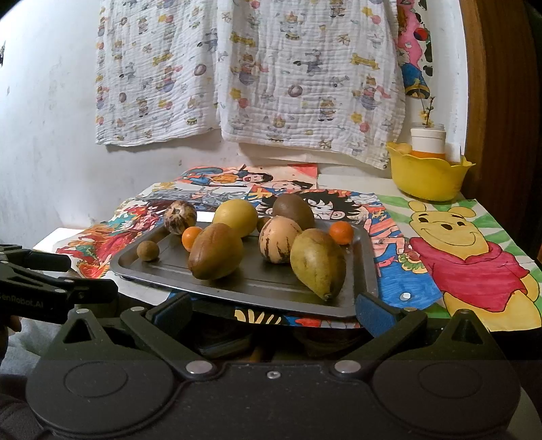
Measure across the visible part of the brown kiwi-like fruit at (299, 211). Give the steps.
Physical size: about 5.9 cm
Edges: (276, 200), (314, 219)
Size in the image = sqrt((314 - 276)^2 + (219 - 200)^2) = 42 px
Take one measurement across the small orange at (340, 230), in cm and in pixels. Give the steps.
Physical size: about 3.3 cm
Edges: (334, 222), (350, 242)
Size in the image = sqrt((350 - 334)^2 + (242 - 222)^2) = 26 px
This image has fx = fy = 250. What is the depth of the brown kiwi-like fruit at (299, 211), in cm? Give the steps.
Depth = focal length * physical size / size in the image = 250 * 5.9 / 42 = 35.1 cm
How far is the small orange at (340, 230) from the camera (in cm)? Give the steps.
Depth = focal length * physical size / size in the image = 250 * 3.3 / 26 = 31.7 cm
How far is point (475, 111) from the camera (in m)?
0.398
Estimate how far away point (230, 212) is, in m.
0.331
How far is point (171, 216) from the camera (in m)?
0.339
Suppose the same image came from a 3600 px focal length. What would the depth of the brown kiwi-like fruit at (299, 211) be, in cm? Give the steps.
Depth = focal length * physical size / size in the image = 3600 * 5.9 / 42 = 505.7 cm
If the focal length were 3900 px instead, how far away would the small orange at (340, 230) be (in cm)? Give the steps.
Depth = focal length * physical size / size in the image = 3900 * 3.3 / 26 = 495.0 cm
